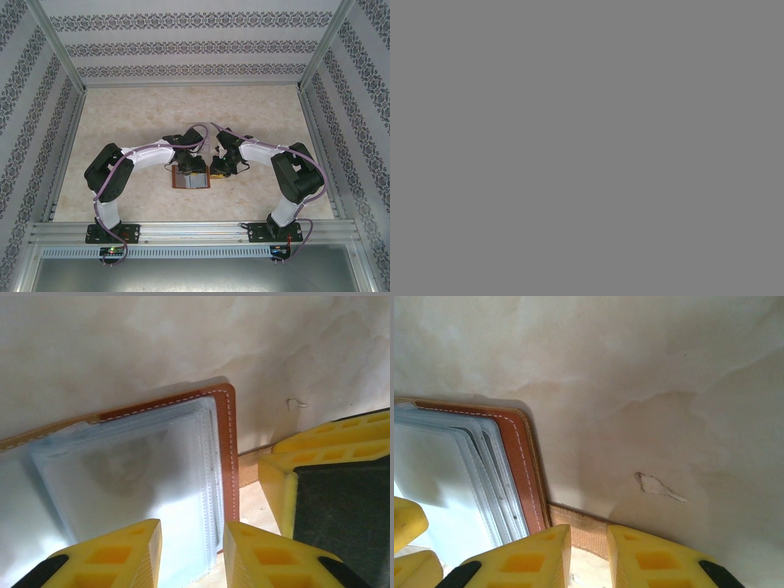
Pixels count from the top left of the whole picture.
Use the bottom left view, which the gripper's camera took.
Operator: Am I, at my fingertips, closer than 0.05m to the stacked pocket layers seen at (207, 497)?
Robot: Yes.
